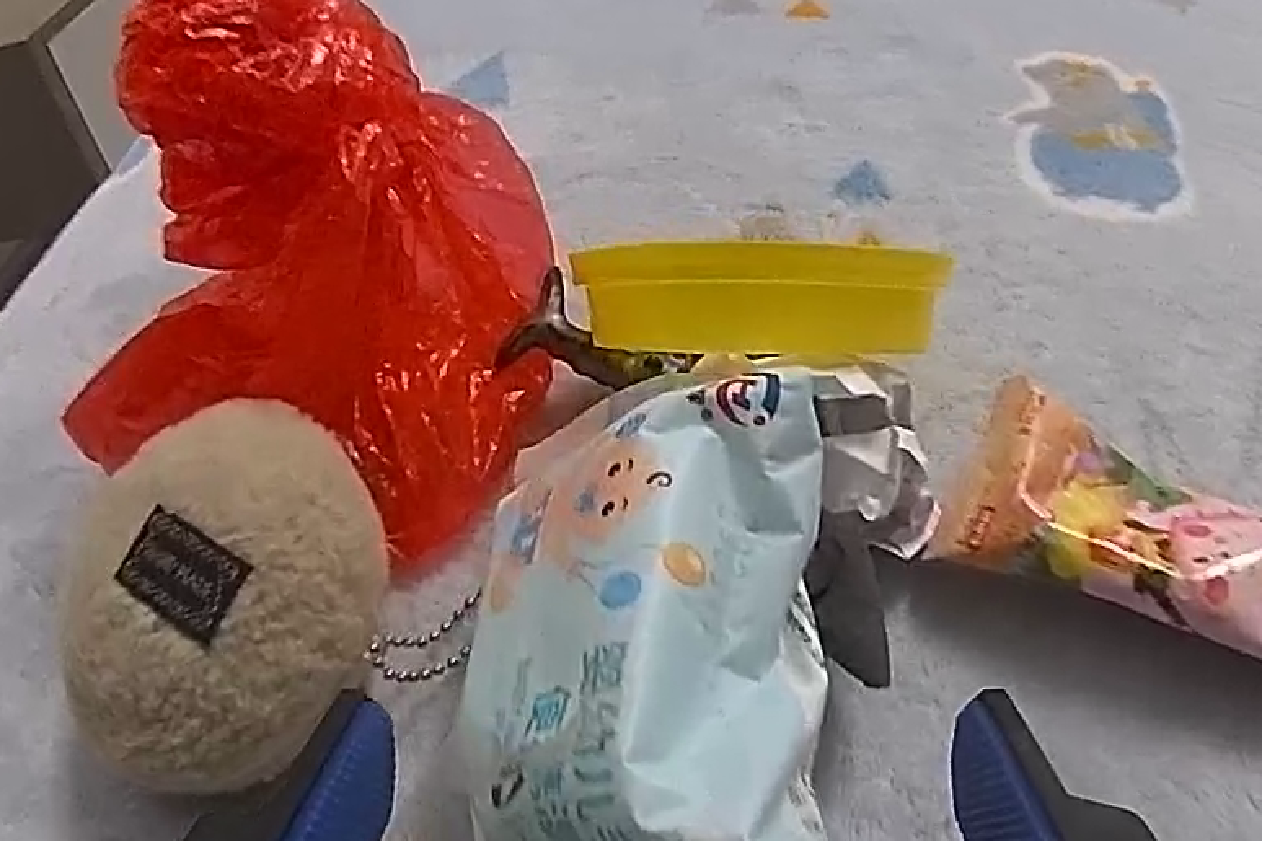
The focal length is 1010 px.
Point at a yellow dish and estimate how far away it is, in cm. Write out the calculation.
Position in the image: (765, 300)
Edge pixels: (583, 297), (937, 304)
Size in pixels = sqrt((937 - 583)^2 + (304 - 297)^2) = 354 px
Physical size ≈ 7.0 cm
Depth = focal length * physical size / size in pixels = 1010 * 7.0 / 354 = 20.0 cm
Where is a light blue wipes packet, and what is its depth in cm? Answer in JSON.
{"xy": [648, 607], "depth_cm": 13.3}
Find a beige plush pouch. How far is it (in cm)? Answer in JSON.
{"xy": [212, 607], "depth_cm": 15.5}
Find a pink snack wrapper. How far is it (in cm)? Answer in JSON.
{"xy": [1238, 587], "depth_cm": 15.9}
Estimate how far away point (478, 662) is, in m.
0.150
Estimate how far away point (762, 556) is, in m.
0.146
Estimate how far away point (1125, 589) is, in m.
0.164
